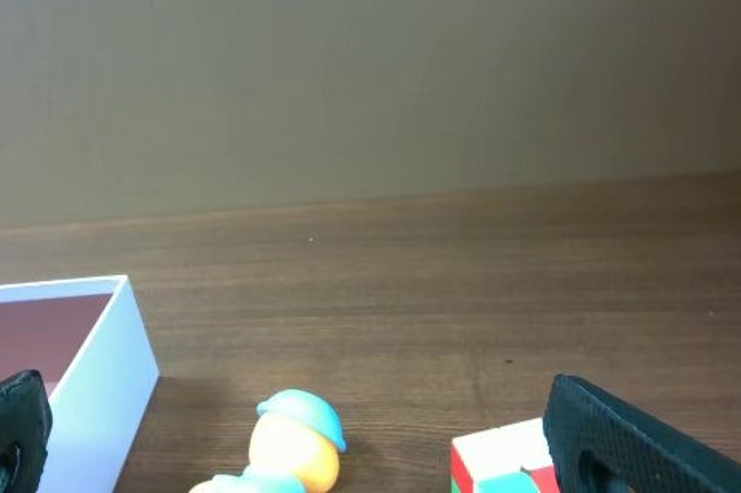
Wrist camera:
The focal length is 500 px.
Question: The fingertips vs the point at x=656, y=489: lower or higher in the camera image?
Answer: higher

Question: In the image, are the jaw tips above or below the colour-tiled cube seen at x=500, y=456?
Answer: above

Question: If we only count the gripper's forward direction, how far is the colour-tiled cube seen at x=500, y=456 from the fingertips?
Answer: roughly 9.0 centimetres

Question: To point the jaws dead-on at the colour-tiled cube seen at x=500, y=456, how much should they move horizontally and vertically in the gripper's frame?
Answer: 9.0 centimetres to the right; 12.4 centimetres down

